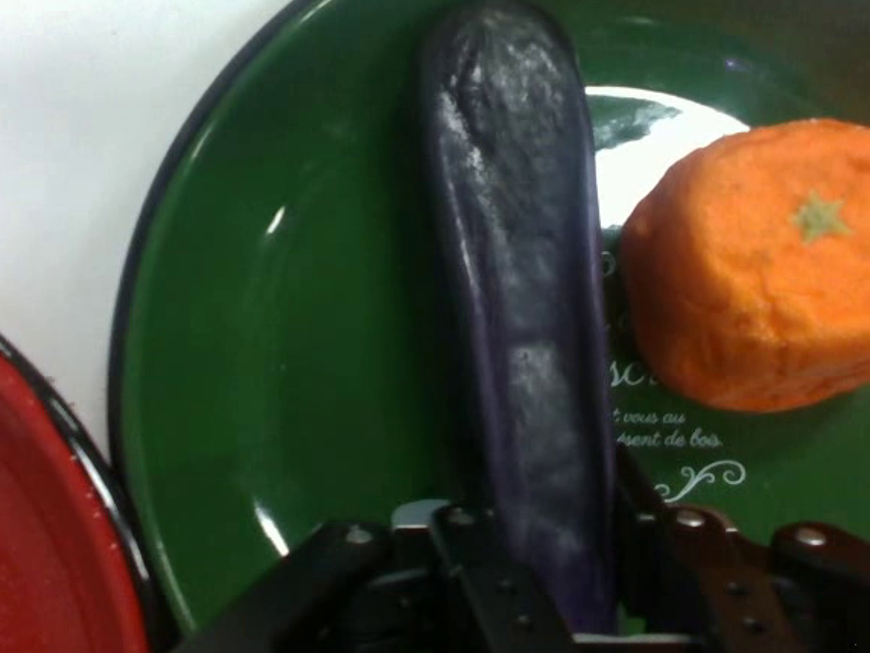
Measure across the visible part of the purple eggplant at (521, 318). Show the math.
True size ≈ 2.6 cm
Endpoints: (460, 324), (603, 311)
Size in pixels = sqrt((603 - 460)^2 + (324 - 311)^2) = 144 px
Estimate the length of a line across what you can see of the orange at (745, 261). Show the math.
True size ≈ 5.8 cm
Endpoints: (745, 133), (745, 411)
Size in pixels = 411 - 133 = 278 px
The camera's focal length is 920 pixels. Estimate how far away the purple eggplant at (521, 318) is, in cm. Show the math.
Distance from the camera = focal length * true size / size in pixels = 920 * 2.6 / 144 = 16.6 cm
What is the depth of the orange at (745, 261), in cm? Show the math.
Distance from the camera = focal length * true size / size in pixels = 920 * 5.8 / 278 = 19.2 cm
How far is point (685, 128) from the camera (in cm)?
22.6
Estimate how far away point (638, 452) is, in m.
0.217
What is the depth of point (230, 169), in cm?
22.0
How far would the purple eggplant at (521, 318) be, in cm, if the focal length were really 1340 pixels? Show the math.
Distance from the camera = focal length * true size / size in pixels = 1340 * 2.6 / 144 = 24.2 cm
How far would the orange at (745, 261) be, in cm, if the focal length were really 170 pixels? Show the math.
Distance from the camera = focal length * true size / size in pixels = 170 * 5.8 / 278 = 3.5 cm
